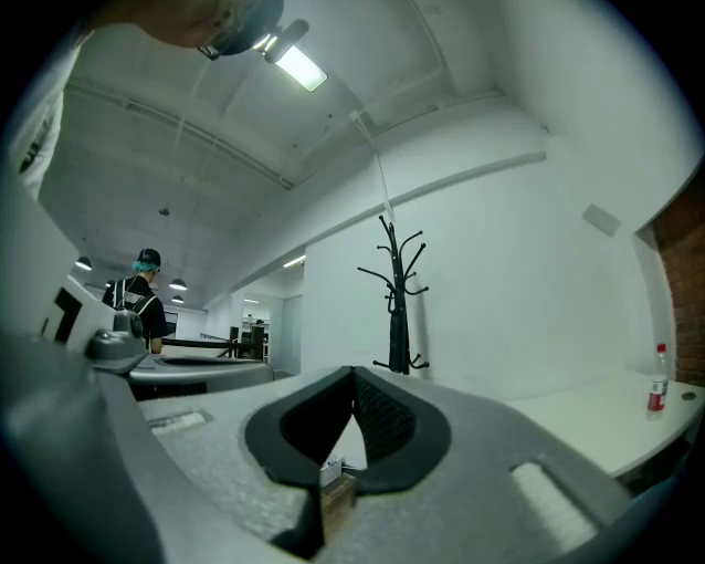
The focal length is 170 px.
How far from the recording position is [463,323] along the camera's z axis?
81.6 cm

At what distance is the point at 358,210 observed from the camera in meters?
1.479

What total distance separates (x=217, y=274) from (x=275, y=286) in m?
2.323

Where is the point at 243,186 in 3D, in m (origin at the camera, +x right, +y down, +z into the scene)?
(-2.075, -1.820, 2.594)

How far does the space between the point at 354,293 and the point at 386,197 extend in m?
0.849

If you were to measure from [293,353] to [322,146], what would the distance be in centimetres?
456.6

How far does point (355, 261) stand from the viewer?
1.421m

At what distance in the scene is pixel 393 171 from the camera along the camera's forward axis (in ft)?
4.386

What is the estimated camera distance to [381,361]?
3.443 ft

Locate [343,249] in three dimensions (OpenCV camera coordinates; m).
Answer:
(-0.089, -0.308, 1.554)

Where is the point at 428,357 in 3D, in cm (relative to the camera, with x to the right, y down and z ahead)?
(44.4, 44.6, 88.3)

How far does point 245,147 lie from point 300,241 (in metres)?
1.738

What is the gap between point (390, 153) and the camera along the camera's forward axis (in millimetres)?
1419

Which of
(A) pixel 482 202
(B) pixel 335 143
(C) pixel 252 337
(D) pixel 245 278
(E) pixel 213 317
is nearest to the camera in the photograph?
(A) pixel 482 202

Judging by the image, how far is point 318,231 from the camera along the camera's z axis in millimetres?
1784

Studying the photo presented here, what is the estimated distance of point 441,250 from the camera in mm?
992

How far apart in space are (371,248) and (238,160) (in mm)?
2544

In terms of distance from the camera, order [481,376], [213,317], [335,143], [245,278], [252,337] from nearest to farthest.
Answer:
1. [481,376]
2. [335,143]
3. [252,337]
4. [245,278]
5. [213,317]

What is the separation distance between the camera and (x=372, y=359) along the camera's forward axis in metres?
1.090

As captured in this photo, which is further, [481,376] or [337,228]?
[337,228]

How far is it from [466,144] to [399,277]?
1.274 meters

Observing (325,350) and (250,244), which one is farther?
(250,244)

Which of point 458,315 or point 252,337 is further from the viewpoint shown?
point 252,337
